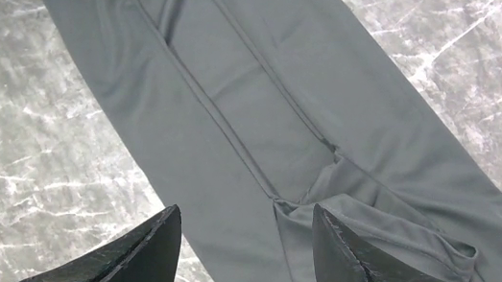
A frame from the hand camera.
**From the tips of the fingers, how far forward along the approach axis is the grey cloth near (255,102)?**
18.5 cm

